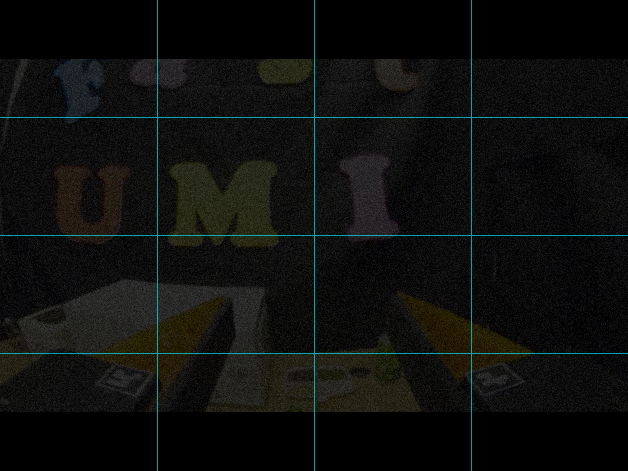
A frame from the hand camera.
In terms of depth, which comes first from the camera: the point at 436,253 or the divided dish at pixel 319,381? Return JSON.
{"estimate": "divided dish at pixel 319,381"}
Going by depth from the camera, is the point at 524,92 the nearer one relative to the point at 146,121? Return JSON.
{"estimate": true}
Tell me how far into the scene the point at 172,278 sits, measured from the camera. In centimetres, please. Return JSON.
{"estimate_cm": 93.9}
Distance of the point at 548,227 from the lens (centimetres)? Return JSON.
{"estimate_cm": 69.1}
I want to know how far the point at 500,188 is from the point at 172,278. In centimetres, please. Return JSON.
{"estimate_cm": 108.1}
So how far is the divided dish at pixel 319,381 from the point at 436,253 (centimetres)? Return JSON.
{"estimate_cm": 57.7}
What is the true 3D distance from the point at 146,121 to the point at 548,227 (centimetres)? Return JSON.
{"estimate_cm": 129.6}
